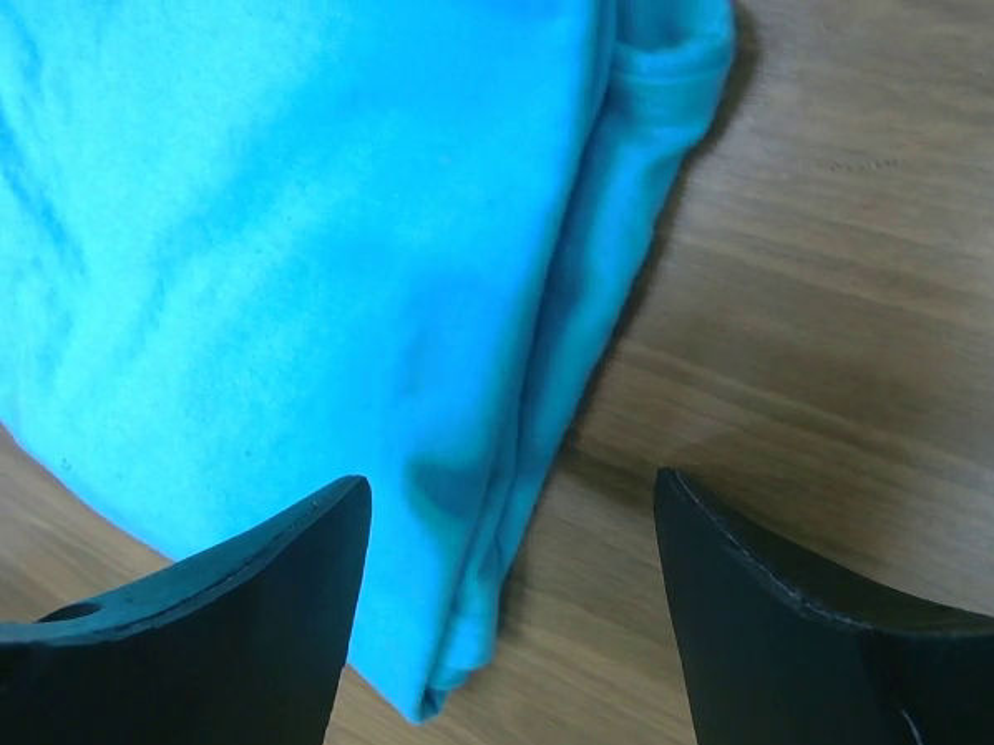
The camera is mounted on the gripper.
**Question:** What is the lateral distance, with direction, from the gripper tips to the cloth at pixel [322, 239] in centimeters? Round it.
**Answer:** left: 4 cm

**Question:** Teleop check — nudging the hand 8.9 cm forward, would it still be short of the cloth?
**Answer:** no

